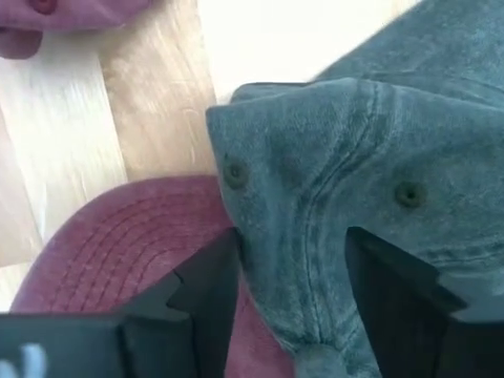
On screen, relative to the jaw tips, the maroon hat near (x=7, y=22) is higher.
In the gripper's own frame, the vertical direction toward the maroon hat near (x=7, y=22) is up.
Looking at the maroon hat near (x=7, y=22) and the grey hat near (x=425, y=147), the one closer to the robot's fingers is the grey hat.
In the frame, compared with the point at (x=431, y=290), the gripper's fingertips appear higher.
